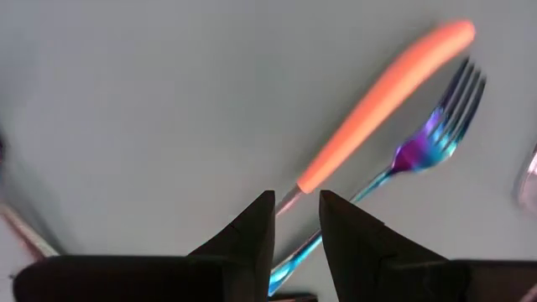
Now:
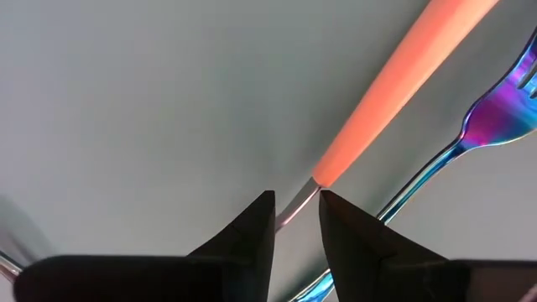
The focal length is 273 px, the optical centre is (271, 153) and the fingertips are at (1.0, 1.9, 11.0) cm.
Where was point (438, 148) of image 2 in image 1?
[374, 174]
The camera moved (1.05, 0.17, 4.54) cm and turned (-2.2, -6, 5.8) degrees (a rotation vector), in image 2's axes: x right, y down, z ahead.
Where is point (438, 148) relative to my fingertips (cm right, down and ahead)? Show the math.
In image 1: (374, 174)
Lens distortion: small
Corrected for the turn = (374, 174) rotated by (2.2, 6, -5.8) degrees = (409, 152)
Parallax in x = 409 - 438 = -29 px
Pixels from centre = 409 - 271 = 138 px
Depth = (focal length * move right - pixels from centre * move ahead) / parallax = (273 * 1.05 - 138 * 4.54) / (-29) = (286.65 - 626.52) / (-29) = -339.87 / (-29) = 11.7 cm
Right of the camera ~ 7.3 cm
Down from the camera ~ -0.3 cm
From the fingertips = (right, down, depth) - fingertips = (7.3, -0.3, 11.7) - (1.0, 1.9, 11.0) = (6.3, -2.2, 0.7) cm
Between the fingers? no
